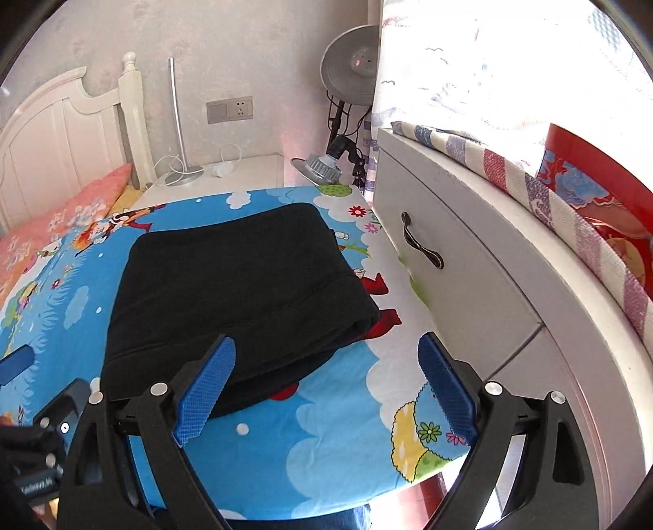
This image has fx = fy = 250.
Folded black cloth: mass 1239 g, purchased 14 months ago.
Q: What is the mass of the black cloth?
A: The black cloth has a mass of 1239 g.
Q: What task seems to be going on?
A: A two-armed gripper setup seems to be folding a black cloth item on a bed.
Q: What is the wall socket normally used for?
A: It is used to supply electricity to plugged-in devices.
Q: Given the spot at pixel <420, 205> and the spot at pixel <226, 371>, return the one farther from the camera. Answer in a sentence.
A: My answer is the spot at pixel <420, 205>.
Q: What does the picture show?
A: It shows a folded black cloth on a bed with a blue cartoon-print cover, with two black grippers in front, a white headboard behind and a white cabinet to the right.
